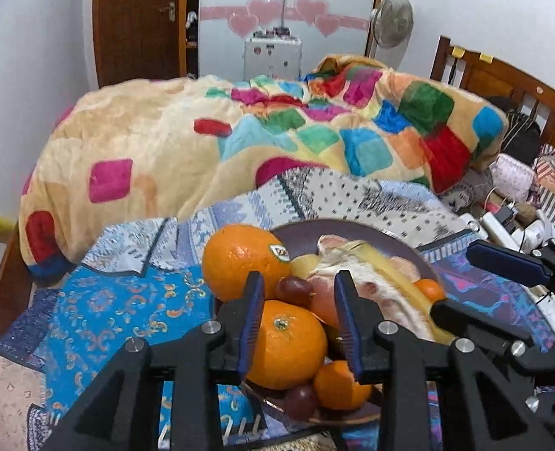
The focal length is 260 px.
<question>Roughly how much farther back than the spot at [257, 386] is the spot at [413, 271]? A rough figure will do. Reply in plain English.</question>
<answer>Subtracting the depth of the spot at [257, 386] from that of the spot at [413, 271] gives 60 mm.</answer>
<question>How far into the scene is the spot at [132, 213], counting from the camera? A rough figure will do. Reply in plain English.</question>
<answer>The spot at [132, 213] is at a depth of 369 mm.</answer>
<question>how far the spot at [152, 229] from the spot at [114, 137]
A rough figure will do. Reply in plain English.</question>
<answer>Measured in 3D, the distance from the spot at [152, 229] to the spot at [114, 137] is 263 mm.</answer>
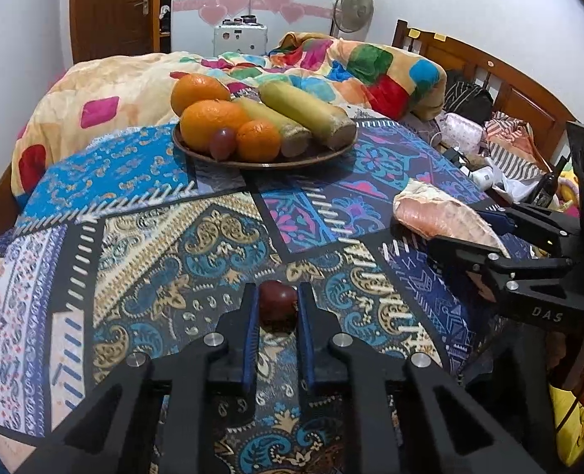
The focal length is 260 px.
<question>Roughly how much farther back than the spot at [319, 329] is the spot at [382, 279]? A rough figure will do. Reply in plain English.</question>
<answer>Subtracting the depth of the spot at [319, 329] from that of the spot at [382, 279] gives 61 mm.</answer>
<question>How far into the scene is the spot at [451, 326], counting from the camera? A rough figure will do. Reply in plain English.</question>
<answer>The spot at [451, 326] is at a depth of 126 mm.</answer>
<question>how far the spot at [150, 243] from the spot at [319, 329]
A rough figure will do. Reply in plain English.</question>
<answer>Measured in 3D, the distance from the spot at [150, 243] to the spot at [319, 329] is 123 mm.</answer>
